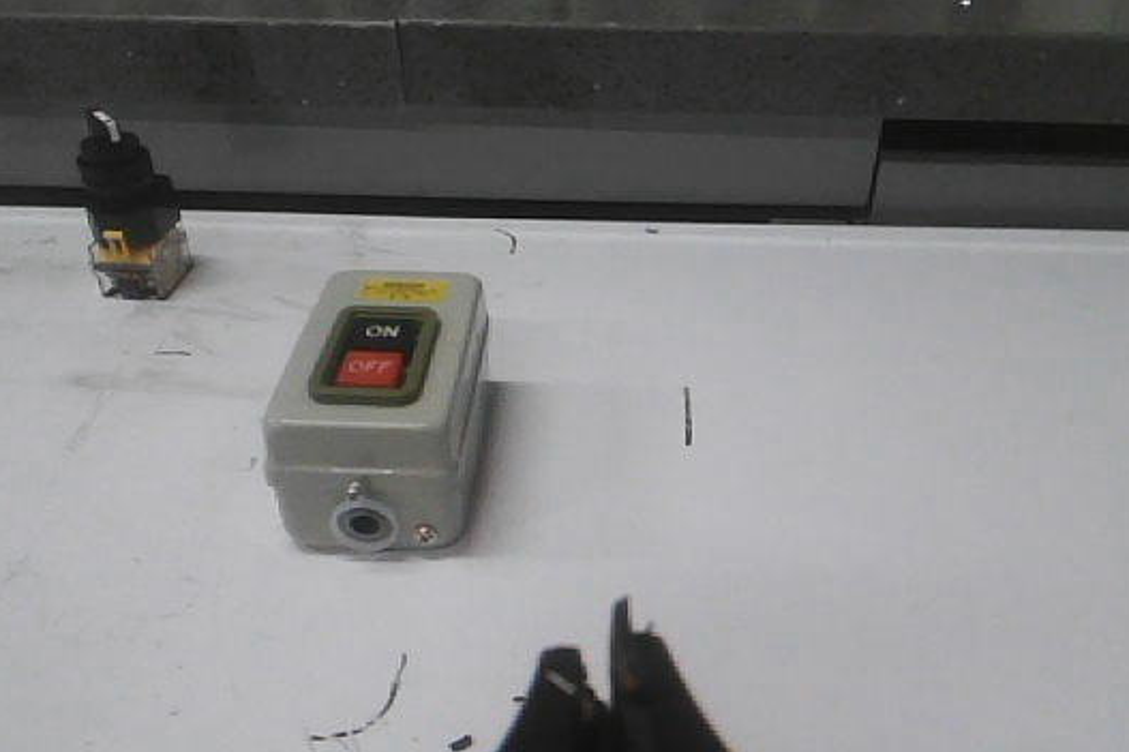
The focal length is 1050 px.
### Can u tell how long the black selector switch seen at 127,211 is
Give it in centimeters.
7.1 centimeters

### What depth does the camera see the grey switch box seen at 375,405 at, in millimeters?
310 millimeters

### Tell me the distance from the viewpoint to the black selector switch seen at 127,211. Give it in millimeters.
437 millimeters

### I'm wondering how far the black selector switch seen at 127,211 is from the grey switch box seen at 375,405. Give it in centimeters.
19.8 centimeters

